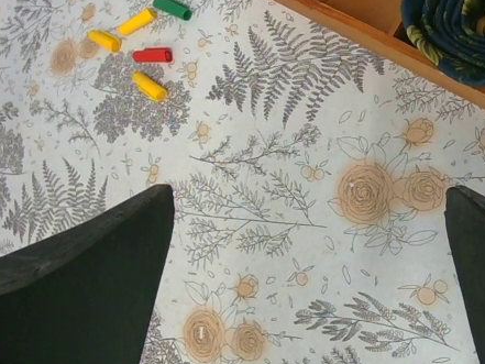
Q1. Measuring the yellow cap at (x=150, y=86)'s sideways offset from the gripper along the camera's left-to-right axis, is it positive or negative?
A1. negative

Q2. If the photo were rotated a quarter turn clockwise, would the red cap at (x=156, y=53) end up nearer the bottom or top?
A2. top

